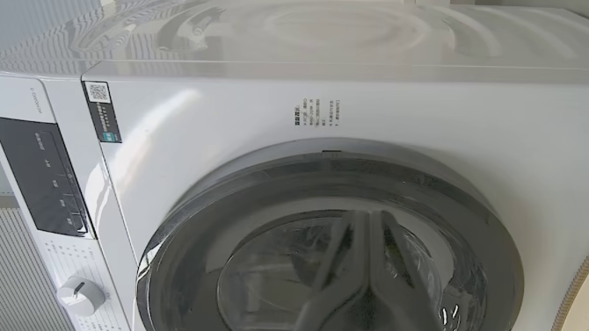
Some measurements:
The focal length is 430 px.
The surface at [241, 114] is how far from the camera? 42.6 cm
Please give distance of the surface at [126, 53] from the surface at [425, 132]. 32.1 cm
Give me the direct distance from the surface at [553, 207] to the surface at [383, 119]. 22.8 cm
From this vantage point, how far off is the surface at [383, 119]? 41.7 cm
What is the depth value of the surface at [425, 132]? 41.9 cm
